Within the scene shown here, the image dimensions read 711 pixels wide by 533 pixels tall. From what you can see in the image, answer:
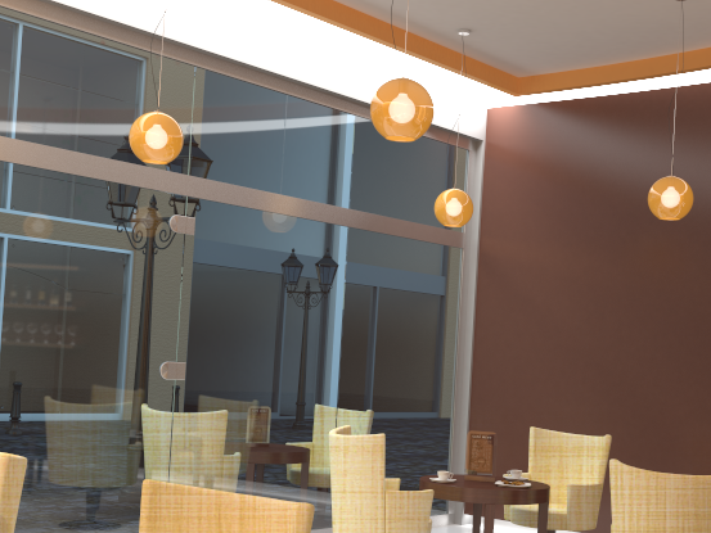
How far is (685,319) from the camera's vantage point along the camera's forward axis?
8.86 m

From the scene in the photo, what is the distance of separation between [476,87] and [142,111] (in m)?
3.43

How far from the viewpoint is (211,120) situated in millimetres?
8126

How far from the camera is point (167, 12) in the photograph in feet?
25.4

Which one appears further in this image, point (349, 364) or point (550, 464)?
point (349, 364)

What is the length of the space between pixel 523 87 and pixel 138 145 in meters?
4.51

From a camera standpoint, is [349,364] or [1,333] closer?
[1,333]

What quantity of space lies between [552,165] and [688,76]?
1418 millimetres

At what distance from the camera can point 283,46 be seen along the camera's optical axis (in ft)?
28.0

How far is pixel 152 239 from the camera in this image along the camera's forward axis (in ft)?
25.4

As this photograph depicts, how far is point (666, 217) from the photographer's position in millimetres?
7538

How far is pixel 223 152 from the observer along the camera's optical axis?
8.21 m

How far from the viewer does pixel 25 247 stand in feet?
23.1

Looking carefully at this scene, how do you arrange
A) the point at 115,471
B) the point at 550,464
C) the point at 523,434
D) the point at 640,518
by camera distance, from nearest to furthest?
1. the point at 640,518
2. the point at 115,471
3. the point at 550,464
4. the point at 523,434

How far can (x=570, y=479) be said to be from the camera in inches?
326

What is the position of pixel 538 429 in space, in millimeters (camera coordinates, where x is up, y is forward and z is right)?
(-1223, 8428, 1367)

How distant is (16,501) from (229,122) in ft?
13.8

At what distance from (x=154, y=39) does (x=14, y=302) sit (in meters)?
2.02

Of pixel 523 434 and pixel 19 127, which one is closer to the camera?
pixel 19 127

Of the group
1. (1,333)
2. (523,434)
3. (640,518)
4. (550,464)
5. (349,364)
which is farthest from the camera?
(523,434)

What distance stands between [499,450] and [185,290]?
349 cm

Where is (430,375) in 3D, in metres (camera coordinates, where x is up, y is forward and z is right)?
(-0.96, 9.95, 0.65)

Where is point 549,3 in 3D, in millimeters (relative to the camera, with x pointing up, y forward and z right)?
(1830, 7954, 1352)
